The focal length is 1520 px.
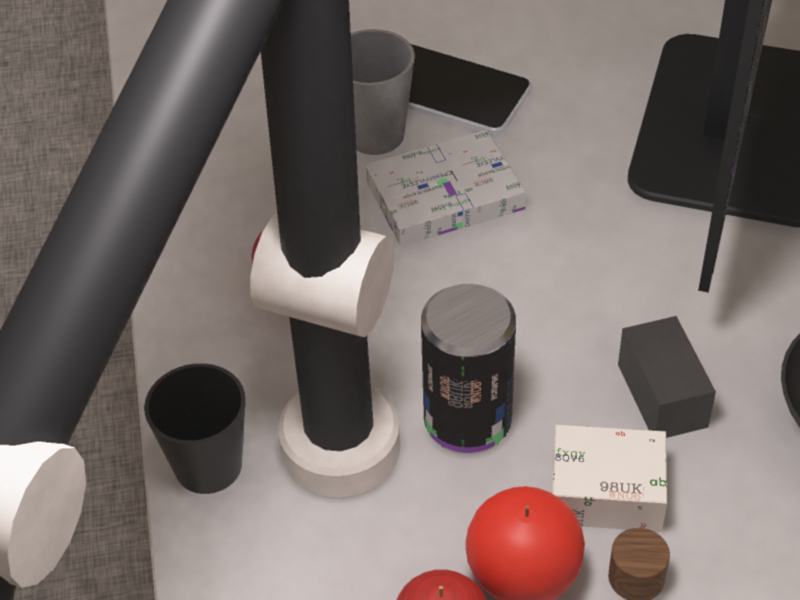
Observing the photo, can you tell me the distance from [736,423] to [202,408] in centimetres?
39.6

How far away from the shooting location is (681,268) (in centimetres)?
123.9

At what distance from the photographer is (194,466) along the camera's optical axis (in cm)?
107.1

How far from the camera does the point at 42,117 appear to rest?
92.14 inches

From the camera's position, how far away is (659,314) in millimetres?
1207

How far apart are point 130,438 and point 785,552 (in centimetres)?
106.5

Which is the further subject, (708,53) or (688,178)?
(708,53)

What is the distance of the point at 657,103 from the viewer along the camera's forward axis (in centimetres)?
135.6

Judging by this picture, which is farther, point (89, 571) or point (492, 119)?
point (89, 571)

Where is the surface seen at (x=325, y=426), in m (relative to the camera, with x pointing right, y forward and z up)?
(-0.052, 1.065, -0.088)

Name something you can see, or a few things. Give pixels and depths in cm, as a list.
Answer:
- box (445,187): 127.7 cm
- block (666,377): 111.0 cm

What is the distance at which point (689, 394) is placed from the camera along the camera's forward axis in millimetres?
1099

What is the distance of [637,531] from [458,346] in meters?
0.175

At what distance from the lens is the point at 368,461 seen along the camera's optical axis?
108.1cm

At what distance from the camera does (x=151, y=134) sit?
71.6cm

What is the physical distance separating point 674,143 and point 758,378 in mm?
255

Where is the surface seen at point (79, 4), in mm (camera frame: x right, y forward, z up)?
(-531, 2522, 489)

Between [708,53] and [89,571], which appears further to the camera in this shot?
[89,571]
